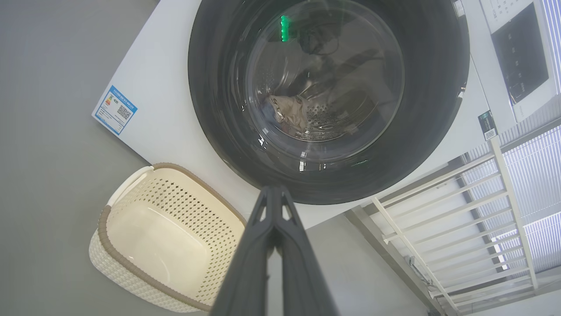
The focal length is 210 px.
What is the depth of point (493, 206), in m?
1.579
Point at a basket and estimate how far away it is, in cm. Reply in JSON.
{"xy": [166, 237], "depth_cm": 51.4}
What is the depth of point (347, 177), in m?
0.469
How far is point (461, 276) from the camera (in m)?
2.036
